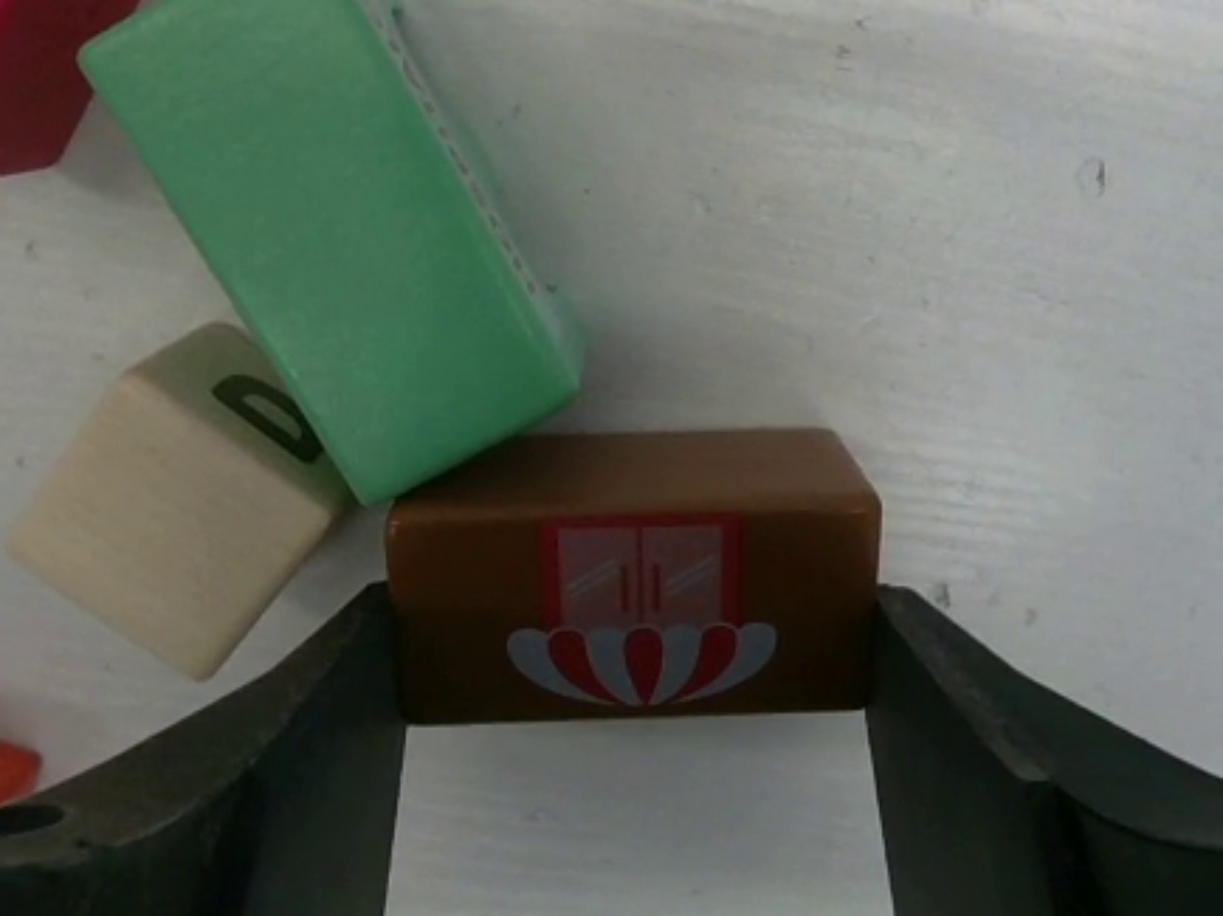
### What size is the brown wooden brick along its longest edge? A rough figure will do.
around 6 cm

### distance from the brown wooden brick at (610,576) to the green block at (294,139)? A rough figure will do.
around 6 cm

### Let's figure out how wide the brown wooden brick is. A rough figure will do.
around 4 cm

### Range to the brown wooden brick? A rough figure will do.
around 13 cm

